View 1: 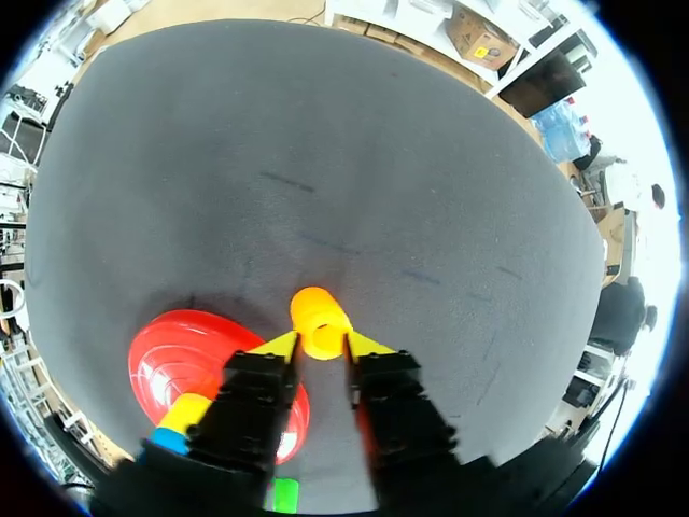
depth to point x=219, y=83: 144 mm.
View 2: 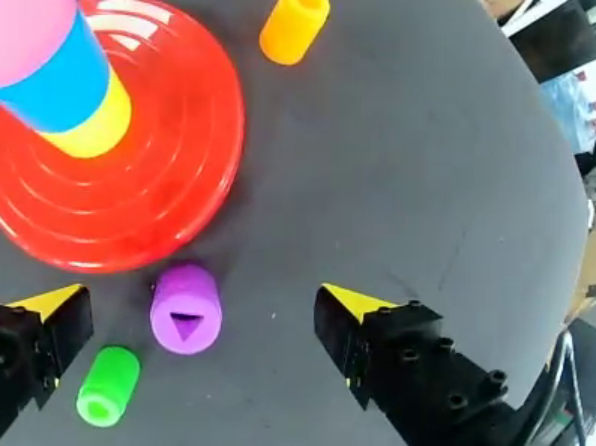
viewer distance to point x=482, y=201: 256 mm.
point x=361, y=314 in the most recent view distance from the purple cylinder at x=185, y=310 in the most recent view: 72 mm.
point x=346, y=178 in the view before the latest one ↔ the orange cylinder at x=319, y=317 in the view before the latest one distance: 97 mm.
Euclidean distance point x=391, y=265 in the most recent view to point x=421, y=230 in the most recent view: 36 mm.
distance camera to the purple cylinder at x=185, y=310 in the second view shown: 124 mm.
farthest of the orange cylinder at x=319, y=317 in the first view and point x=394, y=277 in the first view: Point x=394, y=277 in the first view.
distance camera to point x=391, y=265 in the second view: 220 mm.
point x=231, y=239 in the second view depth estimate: 182 mm.
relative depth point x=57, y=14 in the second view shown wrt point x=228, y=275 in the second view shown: -136 mm.
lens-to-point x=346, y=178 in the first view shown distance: 155 mm.
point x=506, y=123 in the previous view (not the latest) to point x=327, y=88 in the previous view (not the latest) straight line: 201 mm.
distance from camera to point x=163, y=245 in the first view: 145 mm.
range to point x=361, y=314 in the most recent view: 98 mm.
